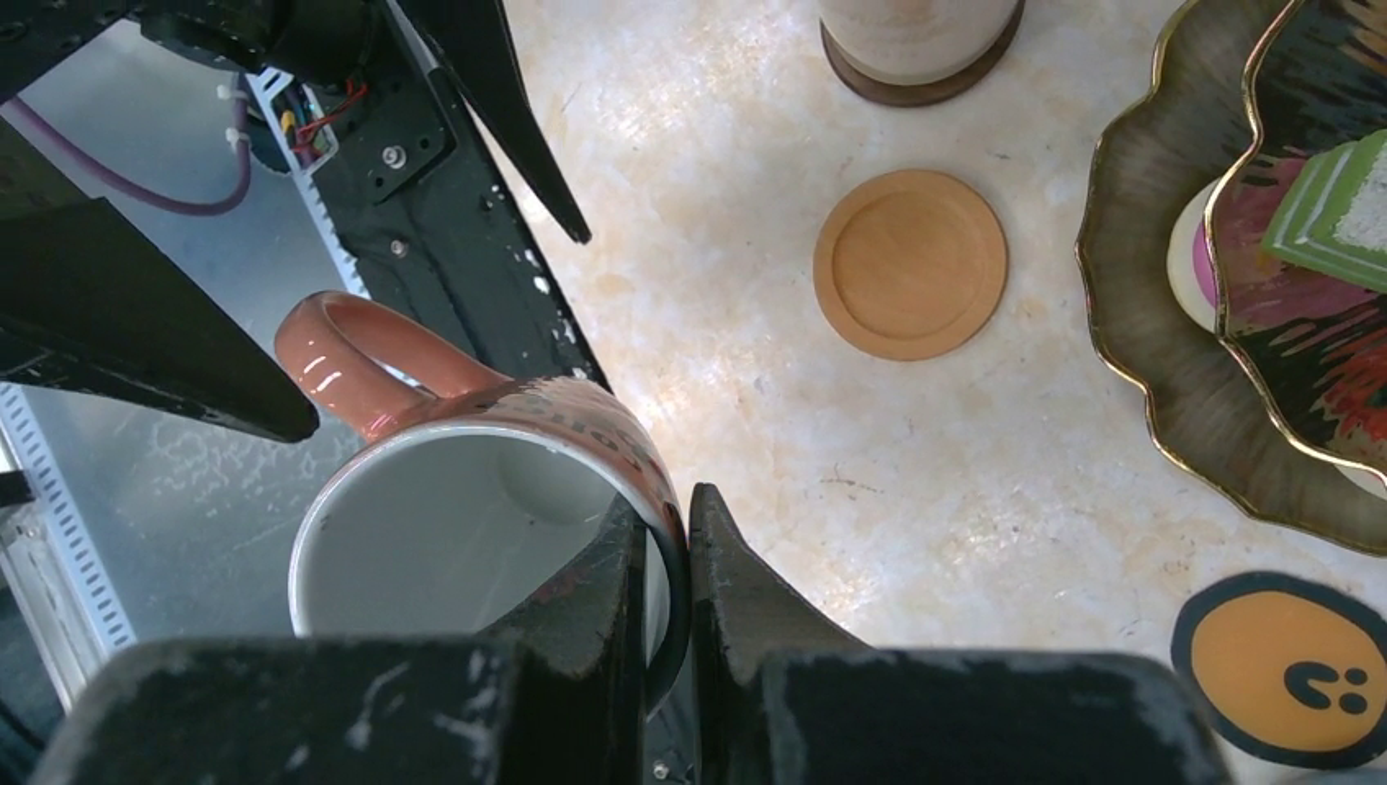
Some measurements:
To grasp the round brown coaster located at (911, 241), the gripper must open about 8.8cm.
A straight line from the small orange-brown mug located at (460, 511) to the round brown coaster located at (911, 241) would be 25.6cm long.
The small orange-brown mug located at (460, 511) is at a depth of 16.0cm.
